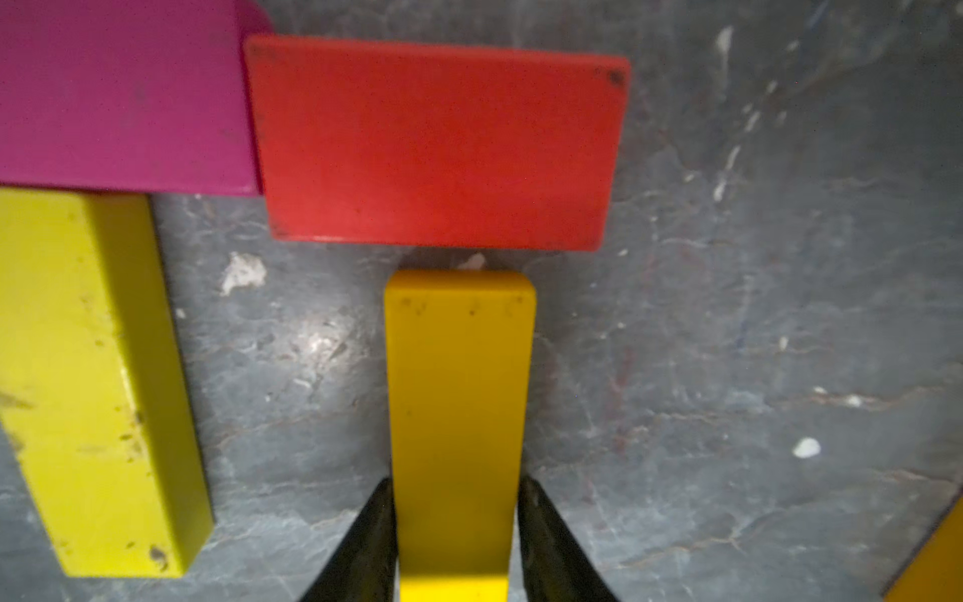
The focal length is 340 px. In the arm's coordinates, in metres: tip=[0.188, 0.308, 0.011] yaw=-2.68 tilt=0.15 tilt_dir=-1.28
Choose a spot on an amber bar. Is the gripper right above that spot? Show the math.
Amber bar: at (459, 395)
Going straight down, the gripper lands at: (471, 493)
Error right in the picture ≈ -0.003 m
Error up in the picture ≈ 0.037 m
Picture right, in the arm's axes = (cos(yaw), sin(yaw)) = (cos(-2.68), sin(-2.68)) = (-0.895, -0.445)
Picture up, in the arm's axes = (-sin(yaw), cos(yaw)) = (0.445, -0.895)
Move = error right × picture right + error up × picture up = -0.003 × (-0.895, -0.445) + 0.037 × (0.445, -0.895) = (0.019, -0.032) m
Target = tip + move = (0.188, 0.308) + (0.019, -0.032) = (0.207, 0.276) m
Distance to move = √(0.019² + (-0.032)²) = 0.037 m
Lined up (within 0.02 m)? 0.037 ≥ 0.02, so no
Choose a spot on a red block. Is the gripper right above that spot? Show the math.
Red block: at (439, 144)
Going straight down, the gripper lands at: (471, 493)
Error right in the picture ≈ -0.006 m
Error up in the picture ≈ 0.084 m
Picture right, in the arm's axes = (cos(yaw), sin(yaw)) = (cos(-2.68), sin(-2.68)) = (-0.895, -0.445)
Picture up, in the arm's axes = (-sin(yaw), cos(yaw)) = (0.445, -0.895)
Move = error right × picture right + error up × picture up = -0.006 × (-0.895, -0.445) + 0.084 × (0.445, -0.895) = (0.043, -0.073) m
Target = tip + move = (0.188, 0.308) + (0.043, -0.073) = (0.231, 0.235) m
Distance to move = √(0.043² + (-0.073)²) = 0.085 m
Lined up (within 0.02 m)? 0.085 ≥ 0.02, so no
